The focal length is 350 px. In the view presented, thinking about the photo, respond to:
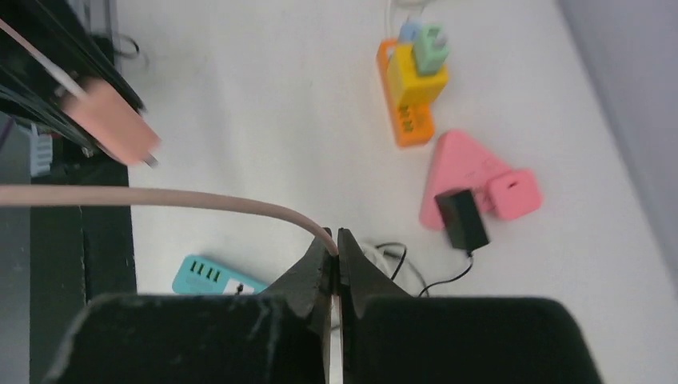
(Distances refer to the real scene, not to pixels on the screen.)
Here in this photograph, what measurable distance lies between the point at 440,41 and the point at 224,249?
36.1 cm

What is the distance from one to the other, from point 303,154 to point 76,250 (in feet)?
1.05

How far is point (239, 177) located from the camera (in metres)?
0.47

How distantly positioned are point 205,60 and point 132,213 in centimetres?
24.5

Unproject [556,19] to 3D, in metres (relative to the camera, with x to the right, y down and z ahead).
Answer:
(0.355, -0.288, 0.561)

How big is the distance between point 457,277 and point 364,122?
24.9cm

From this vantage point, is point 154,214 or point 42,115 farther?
point 154,214

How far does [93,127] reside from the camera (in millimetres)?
190

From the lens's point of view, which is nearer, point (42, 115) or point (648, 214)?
point (42, 115)

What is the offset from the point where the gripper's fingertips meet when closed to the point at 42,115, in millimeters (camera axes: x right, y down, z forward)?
(-160, -61, 36)

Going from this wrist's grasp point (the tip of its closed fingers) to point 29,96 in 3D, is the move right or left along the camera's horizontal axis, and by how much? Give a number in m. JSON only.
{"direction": "left", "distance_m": 0.156}

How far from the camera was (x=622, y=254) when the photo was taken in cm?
47.5

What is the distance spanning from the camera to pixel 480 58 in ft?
1.76

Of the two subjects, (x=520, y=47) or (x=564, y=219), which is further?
(x=520, y=47)

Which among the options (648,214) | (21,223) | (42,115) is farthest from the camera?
(648,214)

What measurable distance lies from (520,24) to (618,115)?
0.677 ft

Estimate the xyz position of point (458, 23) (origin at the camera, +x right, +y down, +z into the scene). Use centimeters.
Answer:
(19.1, -27.5, 55.0)

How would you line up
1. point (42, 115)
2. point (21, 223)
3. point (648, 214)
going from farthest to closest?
1. point (648, 214)
2. point (21, 223)
3. point (42, 115)

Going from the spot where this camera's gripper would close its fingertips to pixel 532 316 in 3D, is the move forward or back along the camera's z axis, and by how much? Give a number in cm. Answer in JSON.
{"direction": "back", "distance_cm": 11.7}

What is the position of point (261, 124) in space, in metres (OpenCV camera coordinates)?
(-0.113, -0.101, 0.494)

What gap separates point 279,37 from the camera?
529 millimetres

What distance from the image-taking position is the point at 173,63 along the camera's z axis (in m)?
0.51

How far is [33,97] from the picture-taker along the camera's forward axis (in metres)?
0.17

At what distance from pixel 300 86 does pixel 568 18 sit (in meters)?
0.46

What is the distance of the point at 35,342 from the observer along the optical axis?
415mm

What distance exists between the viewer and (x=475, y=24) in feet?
1.81

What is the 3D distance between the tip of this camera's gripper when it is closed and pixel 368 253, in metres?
0.31
